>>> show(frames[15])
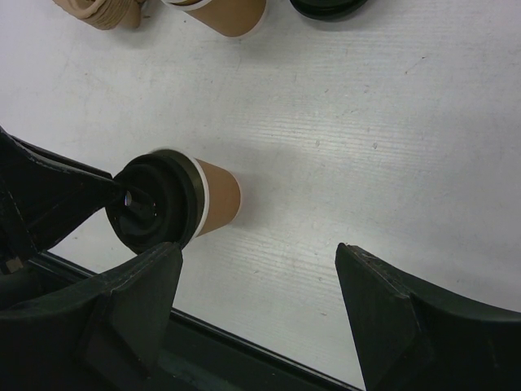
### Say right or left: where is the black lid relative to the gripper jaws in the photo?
left

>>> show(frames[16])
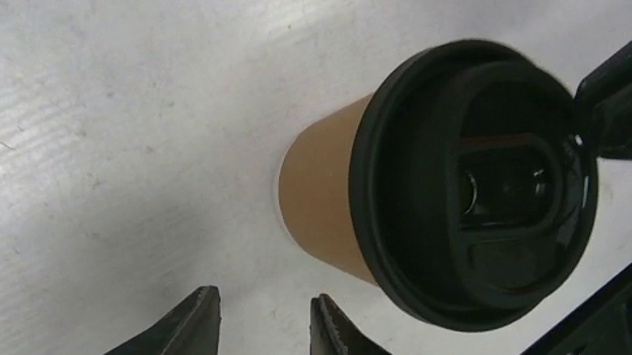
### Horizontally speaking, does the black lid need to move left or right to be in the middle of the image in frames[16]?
left

